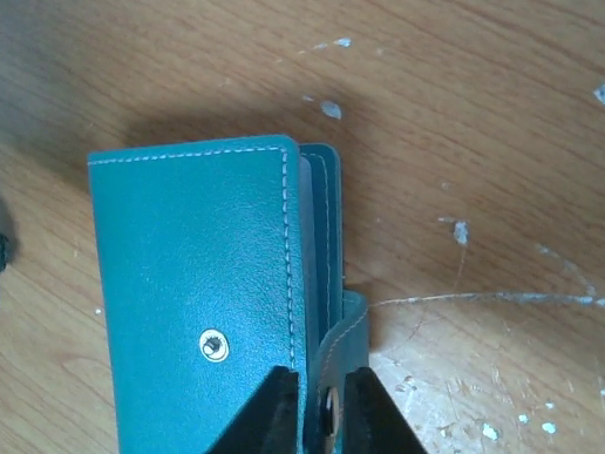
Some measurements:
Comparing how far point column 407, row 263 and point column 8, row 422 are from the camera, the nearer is point column 407, row 263.
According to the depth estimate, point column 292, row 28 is 129 mm from the camera.
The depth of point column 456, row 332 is 125 mm.
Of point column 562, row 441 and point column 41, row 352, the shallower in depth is point column 562, row 441.
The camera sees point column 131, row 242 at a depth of 128 mm.
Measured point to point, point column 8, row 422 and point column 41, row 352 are 41 mm apart.
